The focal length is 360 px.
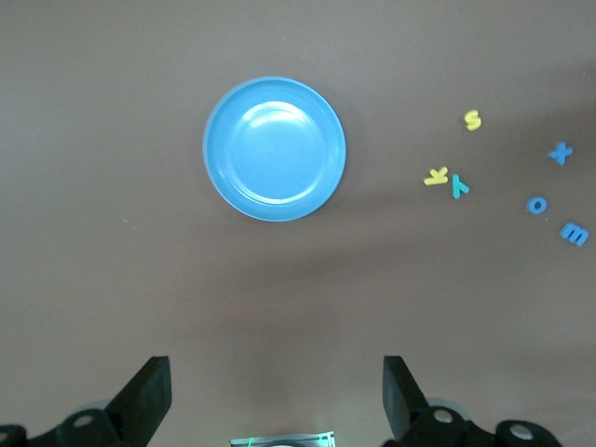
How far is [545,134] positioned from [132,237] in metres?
0.634

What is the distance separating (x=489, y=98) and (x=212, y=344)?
573 millimetres

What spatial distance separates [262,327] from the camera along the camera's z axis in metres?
0.604

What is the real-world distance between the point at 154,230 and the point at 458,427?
54.2 centimetres

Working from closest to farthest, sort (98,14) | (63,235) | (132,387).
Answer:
(132,387) → (98,14) → (63,235)

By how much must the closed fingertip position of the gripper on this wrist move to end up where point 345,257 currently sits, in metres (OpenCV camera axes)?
(0.081, -0.015, 0.402)

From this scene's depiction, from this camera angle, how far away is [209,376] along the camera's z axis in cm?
63.3

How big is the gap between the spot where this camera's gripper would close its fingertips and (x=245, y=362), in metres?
0.498

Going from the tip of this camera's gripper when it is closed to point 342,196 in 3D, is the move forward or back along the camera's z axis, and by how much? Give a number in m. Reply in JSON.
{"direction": "forward", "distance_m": 0.377}

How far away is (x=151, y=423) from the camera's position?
12.8 centimetres

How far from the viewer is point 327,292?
58.4 centimetres

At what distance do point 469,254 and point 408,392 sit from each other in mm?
497

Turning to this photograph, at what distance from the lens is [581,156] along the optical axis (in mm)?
516

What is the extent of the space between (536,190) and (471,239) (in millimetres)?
116

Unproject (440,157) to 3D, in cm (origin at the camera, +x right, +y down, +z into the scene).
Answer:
(20.2, -10.1, 52.2)

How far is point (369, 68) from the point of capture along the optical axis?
0.493 meters

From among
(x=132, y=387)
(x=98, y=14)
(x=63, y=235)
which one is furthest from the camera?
(x=63, y=235)

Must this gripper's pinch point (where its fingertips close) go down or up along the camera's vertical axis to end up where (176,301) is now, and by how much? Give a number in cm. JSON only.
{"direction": "down", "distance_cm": 6.0}

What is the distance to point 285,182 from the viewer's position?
1.740 ft

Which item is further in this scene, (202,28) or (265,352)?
(265,352)

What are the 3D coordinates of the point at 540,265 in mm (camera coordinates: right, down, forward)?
(376, 60, 562)

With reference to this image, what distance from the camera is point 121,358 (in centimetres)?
62.9

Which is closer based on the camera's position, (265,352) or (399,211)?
(399,211)

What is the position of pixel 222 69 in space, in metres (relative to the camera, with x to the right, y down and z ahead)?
(-0.109, -0.220, 0.498)

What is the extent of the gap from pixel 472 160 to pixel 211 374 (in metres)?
0.551

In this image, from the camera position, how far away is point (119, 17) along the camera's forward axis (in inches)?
19.06
